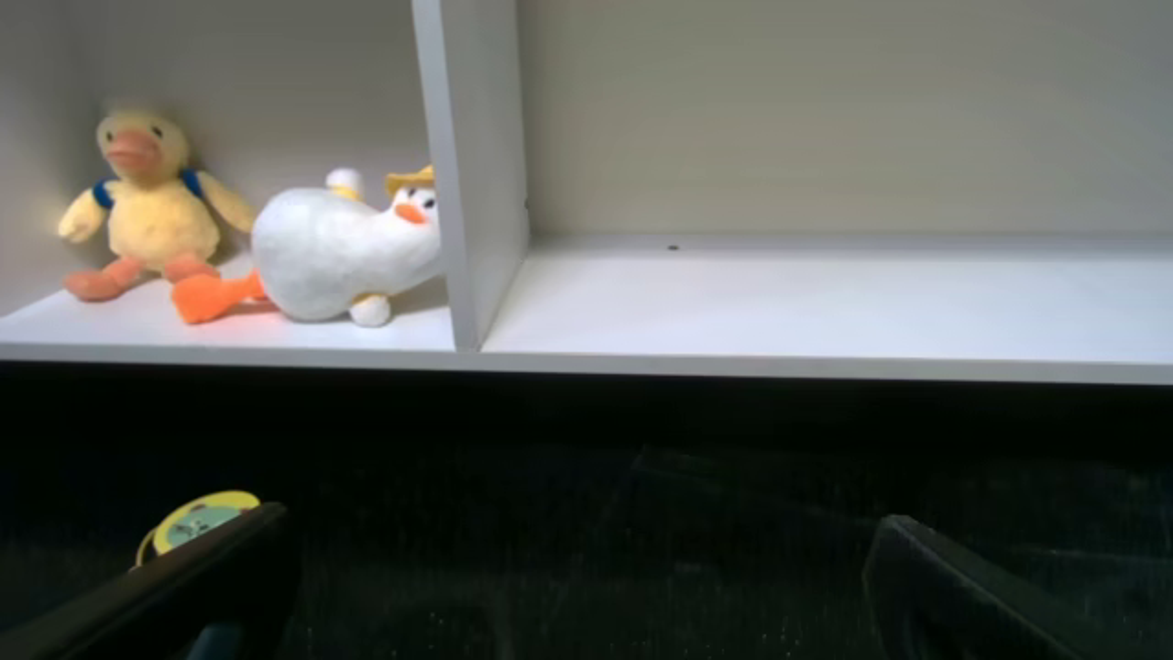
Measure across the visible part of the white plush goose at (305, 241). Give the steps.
Physical size ≈ 7.6 cm
Edges: (303, 189), (308, 319)
Size in the image = √((308 − 303)² + (319 − 189)²) = 130 px
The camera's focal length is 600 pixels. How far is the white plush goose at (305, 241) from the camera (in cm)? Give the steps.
Depth = focal length × physical size ÷ size in the image = 600 × 7.6 ÷ 130 = 35.1 cm
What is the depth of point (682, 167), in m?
0.455
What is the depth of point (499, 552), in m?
0.311
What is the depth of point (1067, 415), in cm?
40.0
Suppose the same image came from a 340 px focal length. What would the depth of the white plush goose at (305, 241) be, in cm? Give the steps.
Depth = focal length × physical size ÷ size in the image = 340 × 7.6 ÷ 130 = 19.9 cm
